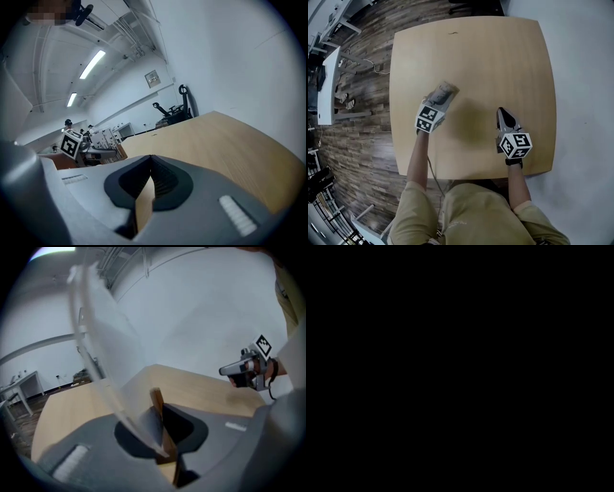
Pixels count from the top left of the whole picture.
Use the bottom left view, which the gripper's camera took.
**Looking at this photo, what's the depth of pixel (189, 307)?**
Roughly 46.9 centimetres

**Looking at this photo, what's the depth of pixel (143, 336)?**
Roughly 91.0 centimetres

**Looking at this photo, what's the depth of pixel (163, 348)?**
Roughly 75.0 centimetres

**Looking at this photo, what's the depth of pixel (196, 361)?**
Roughly 55.9 centimetres

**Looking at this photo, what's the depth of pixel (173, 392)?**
Roughly 34.7 centimetres

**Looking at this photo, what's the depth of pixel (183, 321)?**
Roughly 54.3 centimetres

